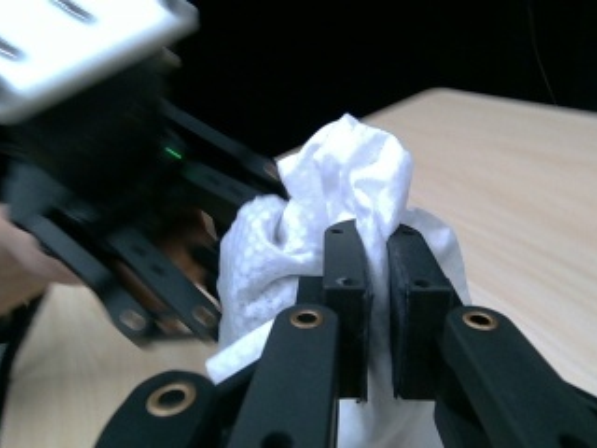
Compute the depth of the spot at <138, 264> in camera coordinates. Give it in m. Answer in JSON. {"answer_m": 0.141}
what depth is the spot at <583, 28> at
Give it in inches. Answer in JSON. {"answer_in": 46.9}
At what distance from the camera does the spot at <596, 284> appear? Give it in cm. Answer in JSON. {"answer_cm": 24.2}
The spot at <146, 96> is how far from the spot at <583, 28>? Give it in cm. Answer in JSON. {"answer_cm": 152.6}
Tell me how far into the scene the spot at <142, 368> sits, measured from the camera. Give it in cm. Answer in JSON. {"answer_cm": 29.5}
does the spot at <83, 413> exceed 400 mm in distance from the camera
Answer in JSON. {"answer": false}
